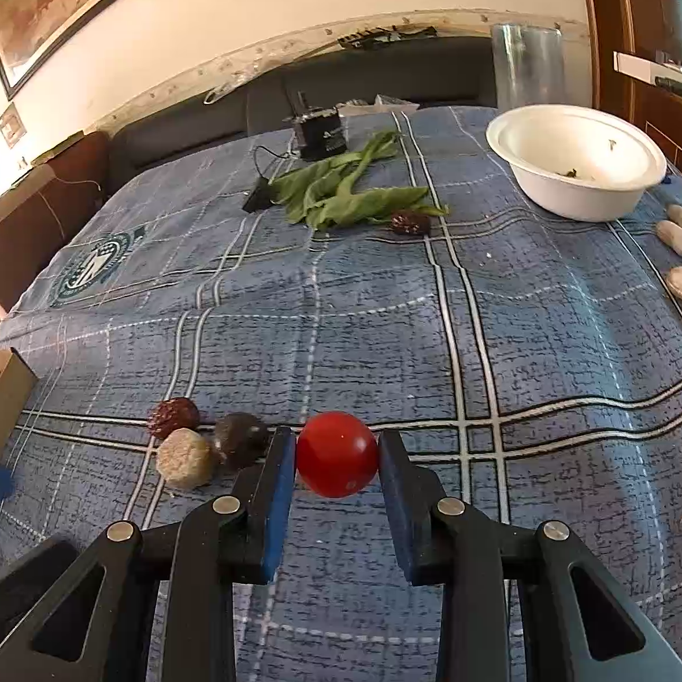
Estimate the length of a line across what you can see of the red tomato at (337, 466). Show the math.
True size ≈ 3.0 cm
Edges: (337, 411), (337, 497)
Size in pixels = 497 − 411 = 86 px
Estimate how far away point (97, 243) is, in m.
0.400
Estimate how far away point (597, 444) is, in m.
0.111
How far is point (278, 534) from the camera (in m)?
0.077
